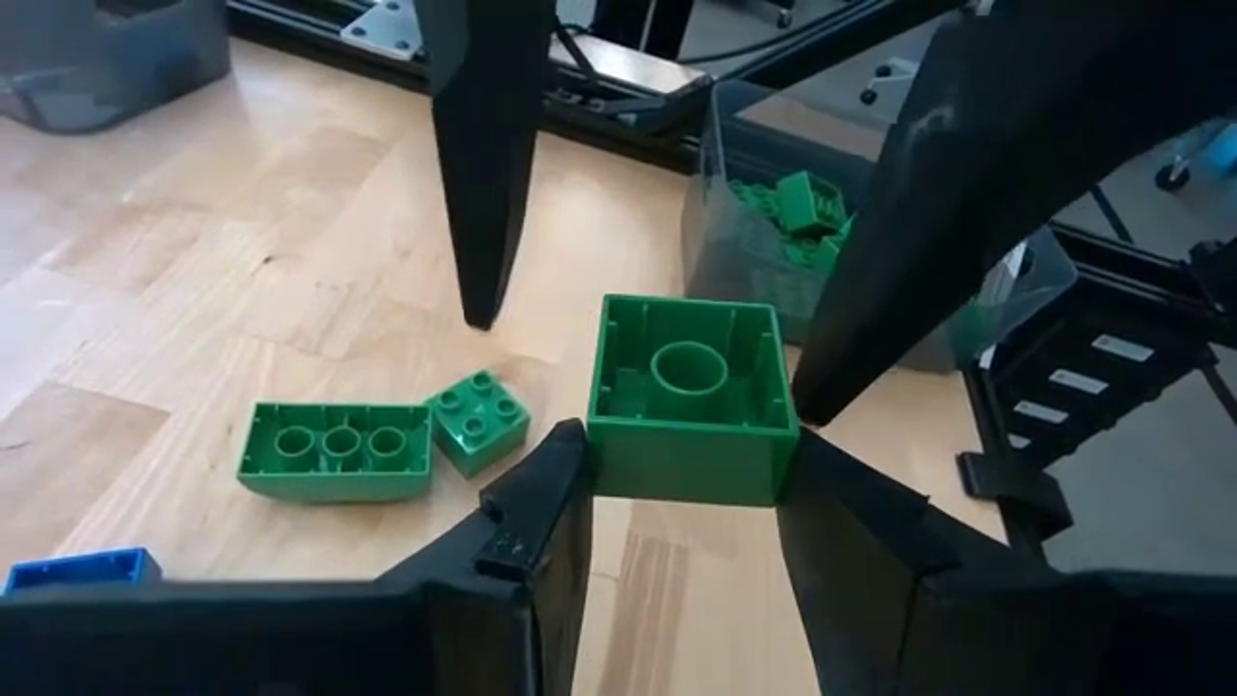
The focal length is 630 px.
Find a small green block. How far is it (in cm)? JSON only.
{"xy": [478, 412], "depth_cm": 25.6}
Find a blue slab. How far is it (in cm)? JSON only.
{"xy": [122, 567], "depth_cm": 18.9}
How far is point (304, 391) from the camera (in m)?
0.264
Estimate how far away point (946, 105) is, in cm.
9.6
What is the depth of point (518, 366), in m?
0.301
